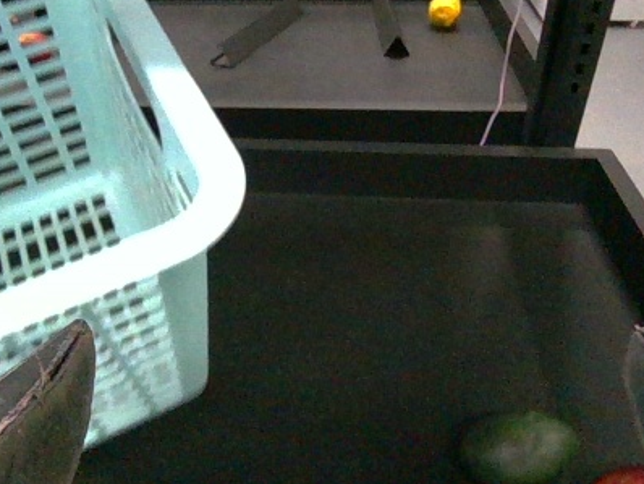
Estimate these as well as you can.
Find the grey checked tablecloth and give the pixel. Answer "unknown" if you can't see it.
unknown
